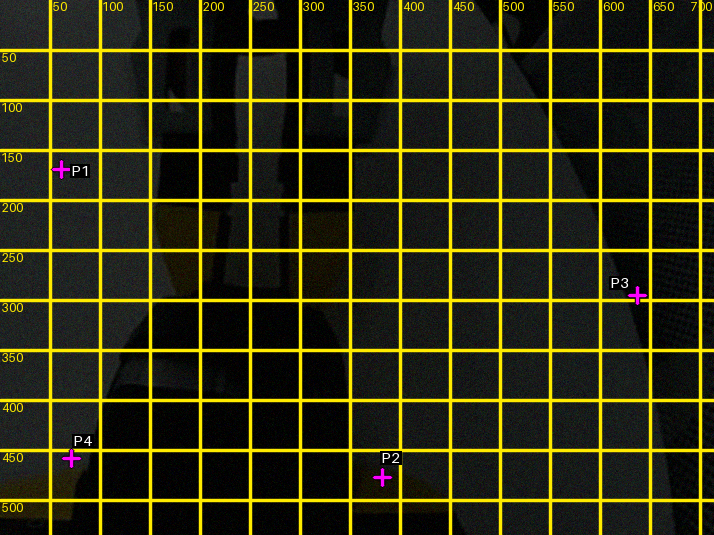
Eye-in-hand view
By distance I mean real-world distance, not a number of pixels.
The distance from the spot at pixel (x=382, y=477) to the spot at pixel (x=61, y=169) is 22cm.
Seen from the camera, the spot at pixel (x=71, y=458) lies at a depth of 14cm.
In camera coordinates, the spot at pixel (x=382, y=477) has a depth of 11cm.
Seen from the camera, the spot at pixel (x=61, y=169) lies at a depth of 23cm.
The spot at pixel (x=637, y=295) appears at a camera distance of 27cm.
